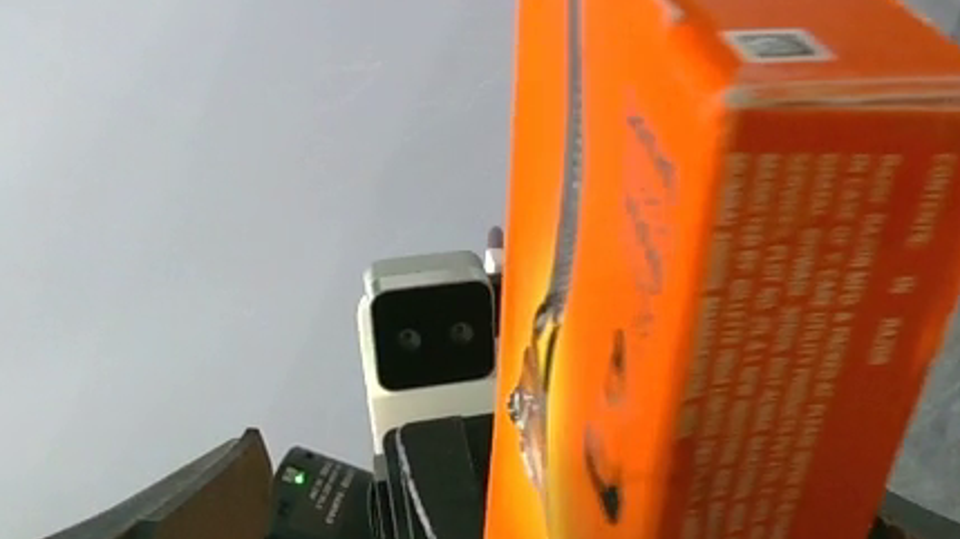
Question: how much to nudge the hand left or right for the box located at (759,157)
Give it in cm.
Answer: right: 1.9 cm

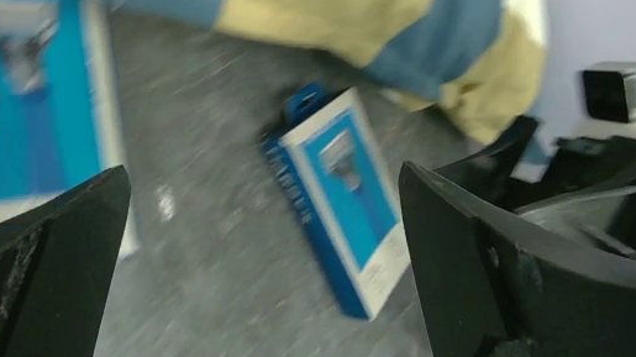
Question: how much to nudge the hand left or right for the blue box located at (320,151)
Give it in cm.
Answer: right: 4.8 cm

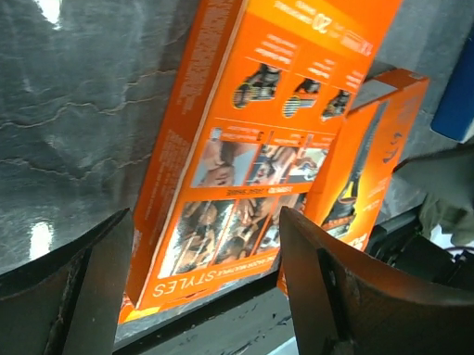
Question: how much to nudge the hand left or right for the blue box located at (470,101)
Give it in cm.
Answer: right: 24.3 cm

